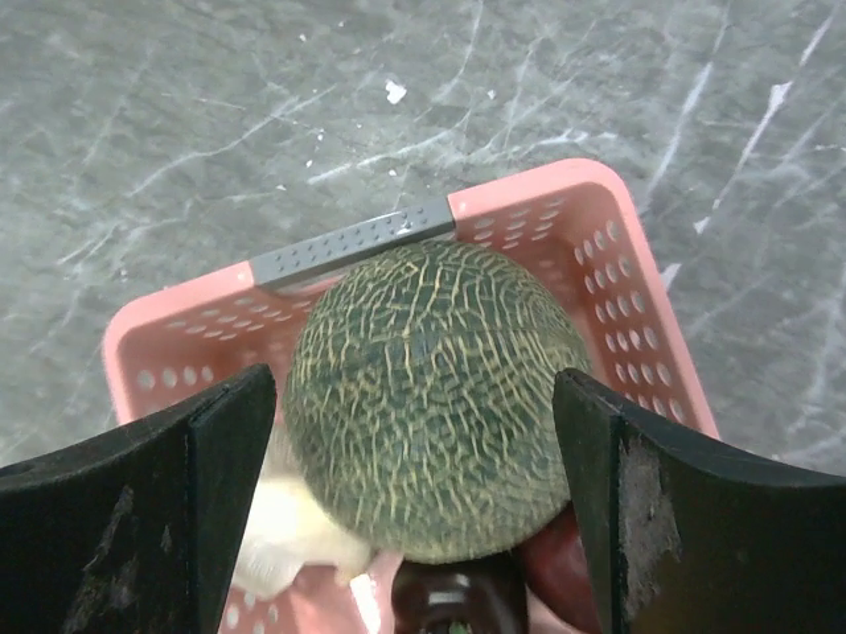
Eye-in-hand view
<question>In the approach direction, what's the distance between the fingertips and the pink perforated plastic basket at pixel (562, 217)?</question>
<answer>Approx. 96 mm.</answer>
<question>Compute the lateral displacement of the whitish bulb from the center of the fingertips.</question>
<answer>It comes to 57 mm left.</answer>
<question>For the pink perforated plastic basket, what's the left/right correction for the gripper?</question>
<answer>Looks like 60 mm right.</answer>
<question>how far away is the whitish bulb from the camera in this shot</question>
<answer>Close to 215 mm.</answer>
